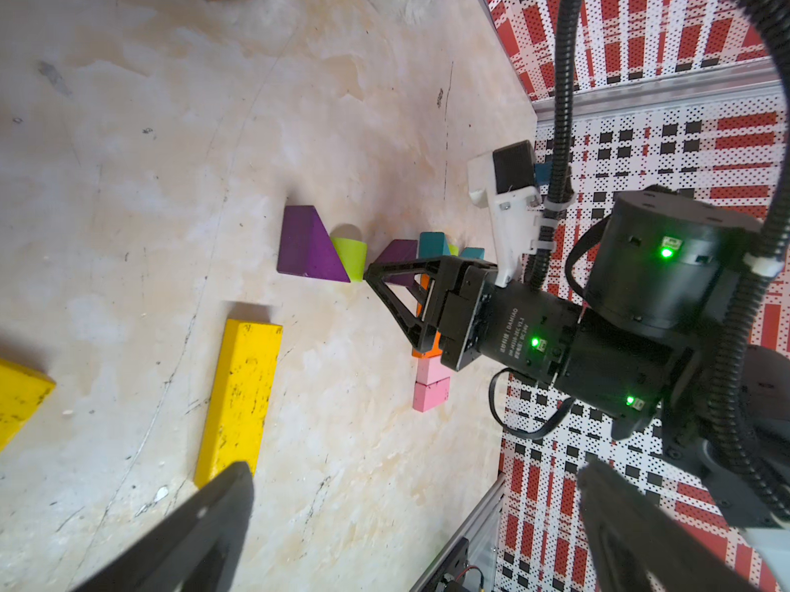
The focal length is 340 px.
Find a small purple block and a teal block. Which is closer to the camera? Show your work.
Small purple block: pixel (308, 256), depth ≈ 20.9 cm
Teal block: pixel (434, 241), depth ≈ 34.9 cm
Compare the depths: 20.9 < 34.9
Closer: small purple block
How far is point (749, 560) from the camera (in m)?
0.52
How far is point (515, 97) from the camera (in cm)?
56.1
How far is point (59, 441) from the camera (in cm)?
14.2
